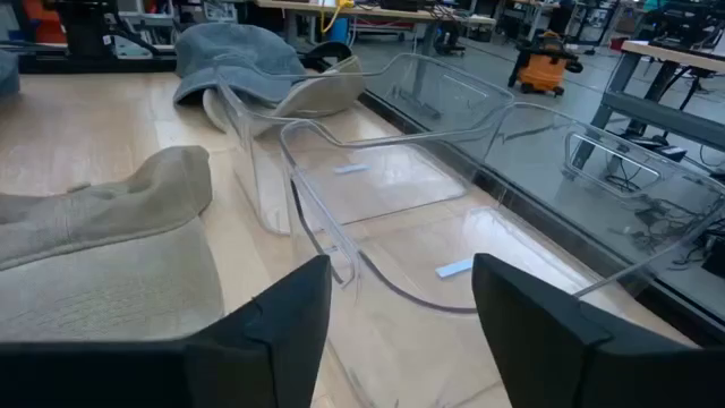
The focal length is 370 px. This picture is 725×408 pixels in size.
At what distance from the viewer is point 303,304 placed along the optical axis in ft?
0.245

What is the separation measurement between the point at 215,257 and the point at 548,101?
4126mm

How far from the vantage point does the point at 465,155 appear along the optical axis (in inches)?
16.86

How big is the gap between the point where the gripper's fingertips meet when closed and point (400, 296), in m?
0.160

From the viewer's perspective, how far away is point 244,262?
271 mm

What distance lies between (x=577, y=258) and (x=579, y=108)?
13.104 ft

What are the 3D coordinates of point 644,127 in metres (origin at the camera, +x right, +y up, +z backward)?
(1.805, 0.508, -2.335)

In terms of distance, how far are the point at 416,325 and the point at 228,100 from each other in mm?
352

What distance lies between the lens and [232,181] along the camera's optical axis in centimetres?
36.1

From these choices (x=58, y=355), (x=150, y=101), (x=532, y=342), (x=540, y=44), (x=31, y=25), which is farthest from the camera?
(x=540, y=44)

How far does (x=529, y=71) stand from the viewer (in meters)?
3.973

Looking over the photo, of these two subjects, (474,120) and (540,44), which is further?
(540,44)

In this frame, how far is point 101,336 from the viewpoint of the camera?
208 millimetres

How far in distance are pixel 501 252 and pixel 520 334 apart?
25.4 cm

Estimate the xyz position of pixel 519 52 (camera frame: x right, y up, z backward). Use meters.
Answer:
(1.725, 1.705, -4.038)

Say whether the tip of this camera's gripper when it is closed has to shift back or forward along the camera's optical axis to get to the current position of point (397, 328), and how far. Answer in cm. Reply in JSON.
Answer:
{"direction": "forward", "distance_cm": 13.0}

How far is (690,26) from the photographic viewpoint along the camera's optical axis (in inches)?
82.32

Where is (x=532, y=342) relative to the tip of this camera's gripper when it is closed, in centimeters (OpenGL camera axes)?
(2.3, -0.9, 3.6)

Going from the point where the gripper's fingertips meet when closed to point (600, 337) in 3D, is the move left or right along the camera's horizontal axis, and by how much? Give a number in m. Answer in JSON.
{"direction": "right", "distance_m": 0.028}

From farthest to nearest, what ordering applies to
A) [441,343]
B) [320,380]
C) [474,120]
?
[474,120], [441,343], [320,380]

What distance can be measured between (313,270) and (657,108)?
104.07 inches

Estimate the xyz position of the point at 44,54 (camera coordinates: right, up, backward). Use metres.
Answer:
(-0.485, 0.230, -0.551)

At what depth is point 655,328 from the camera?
0.266 metres

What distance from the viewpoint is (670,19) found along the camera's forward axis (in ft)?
7.082

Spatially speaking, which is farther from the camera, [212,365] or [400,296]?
[400,296]

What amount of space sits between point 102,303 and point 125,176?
16.4 centimetres

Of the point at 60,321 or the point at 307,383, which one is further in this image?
the point at 60,321
